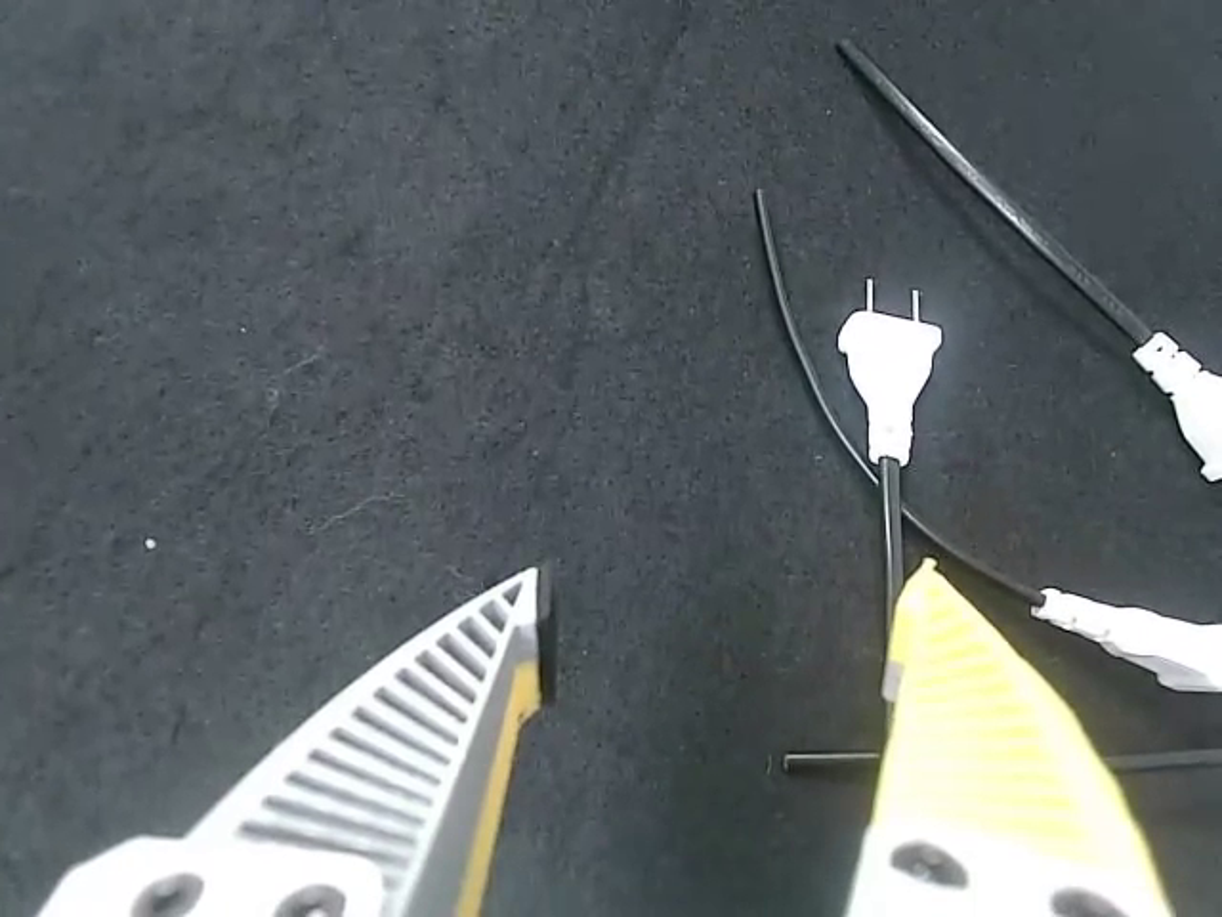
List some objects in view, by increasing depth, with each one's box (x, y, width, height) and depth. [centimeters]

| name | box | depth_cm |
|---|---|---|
| black cable | [754, 189, 290, 419] | 20.8 |
| black cable | [878, 457, 27, 181] | 21.3 |
| white power plug | [838, 279, 103, 187] | 21.7 |
| white power plug | [1134, 332, 88, 149] | 22.7 |

